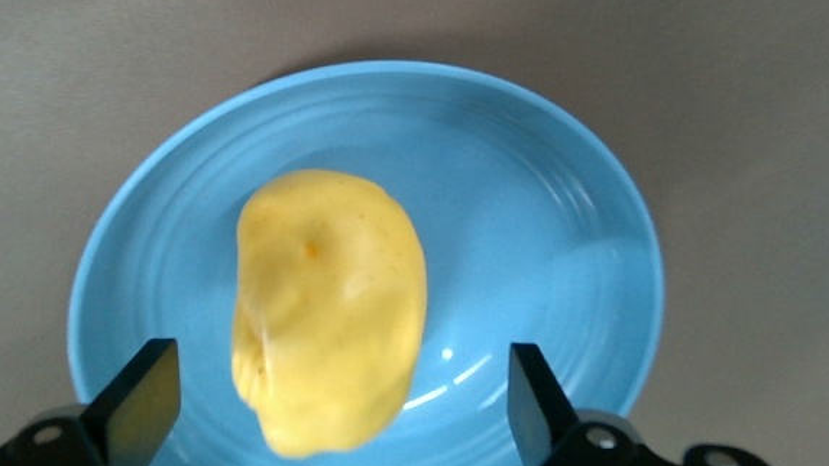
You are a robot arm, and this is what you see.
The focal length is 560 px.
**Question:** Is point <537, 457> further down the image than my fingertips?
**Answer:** Yes.

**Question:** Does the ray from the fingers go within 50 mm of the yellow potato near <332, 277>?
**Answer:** Yes.

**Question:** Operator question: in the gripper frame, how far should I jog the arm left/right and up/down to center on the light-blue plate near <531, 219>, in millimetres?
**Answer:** Right: 65 mm, then up: 29 mm.

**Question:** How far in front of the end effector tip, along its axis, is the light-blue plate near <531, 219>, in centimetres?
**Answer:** 4.4 cm.

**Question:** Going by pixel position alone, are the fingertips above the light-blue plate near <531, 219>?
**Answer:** No.

